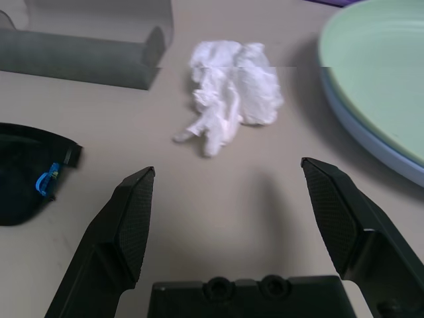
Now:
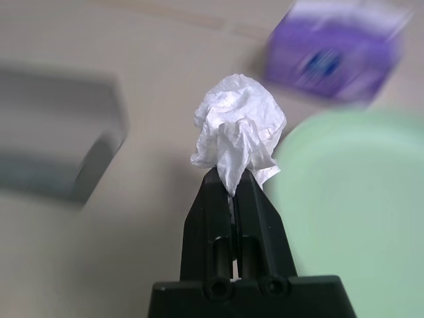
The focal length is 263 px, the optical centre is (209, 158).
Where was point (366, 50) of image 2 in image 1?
out of view
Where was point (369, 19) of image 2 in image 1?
out of view
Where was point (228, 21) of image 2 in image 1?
out of view
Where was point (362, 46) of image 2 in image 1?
out of view
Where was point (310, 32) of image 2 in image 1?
out of view
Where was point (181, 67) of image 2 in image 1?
out of view
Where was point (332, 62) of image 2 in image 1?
out of view
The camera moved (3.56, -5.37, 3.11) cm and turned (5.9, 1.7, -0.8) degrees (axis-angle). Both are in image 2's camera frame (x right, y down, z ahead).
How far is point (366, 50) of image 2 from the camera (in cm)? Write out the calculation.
In image 1: out of view, so can't triangulate
Estimated depth: about 23.9 cm
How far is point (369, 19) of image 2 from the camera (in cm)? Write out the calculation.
In image 1: out of view, so can't triangulate
Estimated depth: about 24.9 cm
